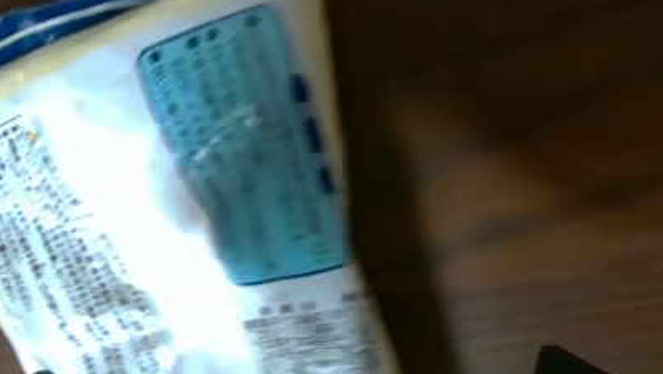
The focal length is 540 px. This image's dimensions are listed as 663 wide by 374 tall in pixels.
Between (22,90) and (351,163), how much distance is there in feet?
0.285

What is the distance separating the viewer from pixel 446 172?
14.7cm

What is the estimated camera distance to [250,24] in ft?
0.381

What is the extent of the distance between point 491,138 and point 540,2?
35 mm

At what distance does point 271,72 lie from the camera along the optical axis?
116mm

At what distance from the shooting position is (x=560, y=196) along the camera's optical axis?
0.142m

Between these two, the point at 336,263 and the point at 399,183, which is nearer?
the point at 336,263

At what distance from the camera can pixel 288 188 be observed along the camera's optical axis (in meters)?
0.118

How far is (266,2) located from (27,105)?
0.065 m

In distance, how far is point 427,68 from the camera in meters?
0.145

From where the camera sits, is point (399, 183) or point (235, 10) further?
point (399, 183)

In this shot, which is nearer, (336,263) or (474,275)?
(336,263)

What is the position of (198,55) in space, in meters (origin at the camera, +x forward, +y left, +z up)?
(0.118, 0.030, 0.029)

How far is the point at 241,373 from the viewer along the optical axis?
0.127 m

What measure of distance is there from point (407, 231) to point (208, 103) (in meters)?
0.066

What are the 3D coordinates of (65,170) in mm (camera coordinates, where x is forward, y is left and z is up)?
(130, 67, 4)

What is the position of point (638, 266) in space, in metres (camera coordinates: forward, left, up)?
(0.140, -0.076, -0.020)

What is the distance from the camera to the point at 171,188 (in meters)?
0.124

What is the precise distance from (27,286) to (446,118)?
0.397ft

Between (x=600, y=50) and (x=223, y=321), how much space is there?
4.39 inches

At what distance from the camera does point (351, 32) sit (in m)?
0.148
